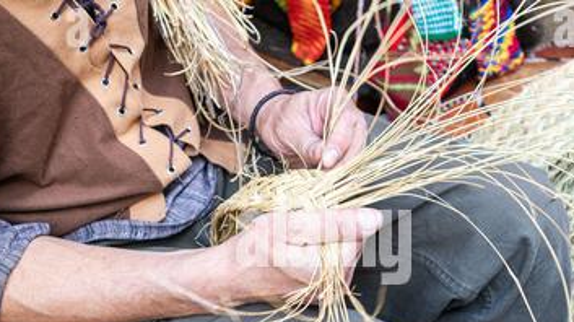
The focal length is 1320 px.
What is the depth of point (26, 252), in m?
1.009
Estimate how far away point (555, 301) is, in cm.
117.5
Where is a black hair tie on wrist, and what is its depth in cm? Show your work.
Pixel: (254, 119)
Opposite edges: (256, 148), (280, 88)
Span in pixels = √((280 - 256)² + (148 - 88)²) = 65 px
Physical span ≈ 6.0 cm
Depth = focal length · physical span / span in pixels = 1320 · 6.0 / 65 = 121.8 cm
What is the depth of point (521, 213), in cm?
114.0
